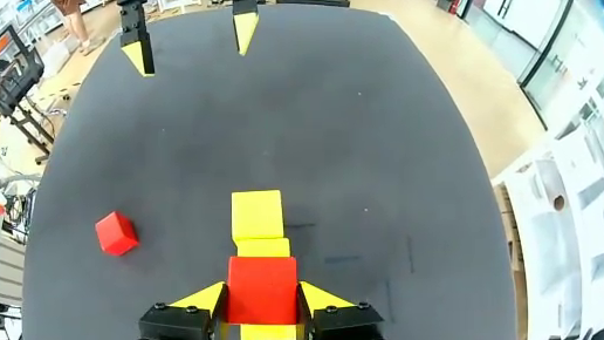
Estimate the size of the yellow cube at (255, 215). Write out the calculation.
Real size ≈ 2.9 cm
Opposite edges: (232, 217), (281, 213)
Size in pixels = sqrt((281 - 232)^2 + (217 - 213)^2) = 49 px
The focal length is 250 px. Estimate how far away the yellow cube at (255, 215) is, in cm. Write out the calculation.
Distance from the camera = focal length * real size / size in pixels = 250 * 2.9 / 49 = 14.8 cm
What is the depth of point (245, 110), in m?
0.296
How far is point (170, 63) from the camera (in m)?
0.347
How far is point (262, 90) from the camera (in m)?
0.311
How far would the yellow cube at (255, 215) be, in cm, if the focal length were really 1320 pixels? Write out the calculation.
Distance from the camera = focal length * real size / size in pixels = 1320 * 2.9 / 49 = 78.1 cm
